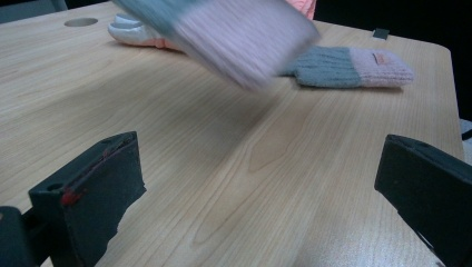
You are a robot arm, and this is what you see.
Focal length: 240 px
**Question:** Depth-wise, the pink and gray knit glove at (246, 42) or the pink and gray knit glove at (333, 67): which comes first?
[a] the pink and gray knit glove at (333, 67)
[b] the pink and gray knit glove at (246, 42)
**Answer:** [b]

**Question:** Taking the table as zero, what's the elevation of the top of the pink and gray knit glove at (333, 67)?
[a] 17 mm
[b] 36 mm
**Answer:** [a]

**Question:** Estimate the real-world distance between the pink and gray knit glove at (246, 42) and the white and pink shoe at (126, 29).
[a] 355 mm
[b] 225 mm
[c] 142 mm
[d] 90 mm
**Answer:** [b]

